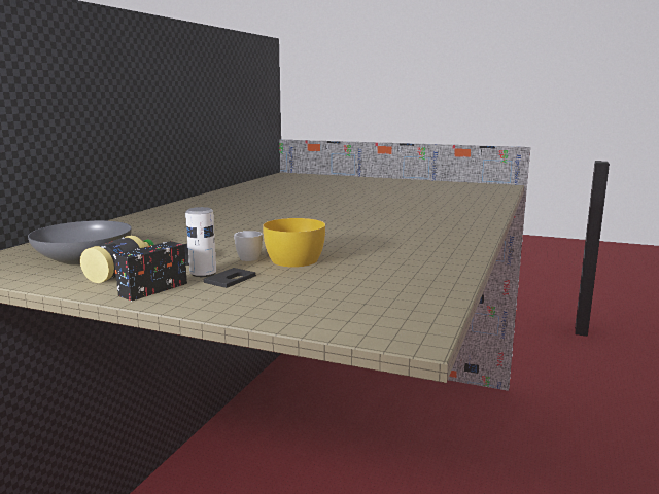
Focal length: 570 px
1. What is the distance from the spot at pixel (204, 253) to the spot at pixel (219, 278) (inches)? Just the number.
2.5
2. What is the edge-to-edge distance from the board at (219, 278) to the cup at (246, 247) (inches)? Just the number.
2.7
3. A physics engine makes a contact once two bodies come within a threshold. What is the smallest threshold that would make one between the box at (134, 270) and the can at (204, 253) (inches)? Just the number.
1.4
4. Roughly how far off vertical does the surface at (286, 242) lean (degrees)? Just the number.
5
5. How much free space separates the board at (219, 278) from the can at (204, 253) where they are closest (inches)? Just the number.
0.6
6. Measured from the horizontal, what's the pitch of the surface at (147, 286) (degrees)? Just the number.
90
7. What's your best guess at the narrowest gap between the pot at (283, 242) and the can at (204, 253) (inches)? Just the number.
4.4
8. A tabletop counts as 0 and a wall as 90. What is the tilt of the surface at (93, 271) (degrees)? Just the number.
90
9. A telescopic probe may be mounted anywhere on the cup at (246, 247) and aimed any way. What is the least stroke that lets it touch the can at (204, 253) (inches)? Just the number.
3.1
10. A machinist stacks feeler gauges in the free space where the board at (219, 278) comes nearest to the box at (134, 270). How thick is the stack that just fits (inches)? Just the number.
1.2
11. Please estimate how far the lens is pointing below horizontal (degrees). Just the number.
15
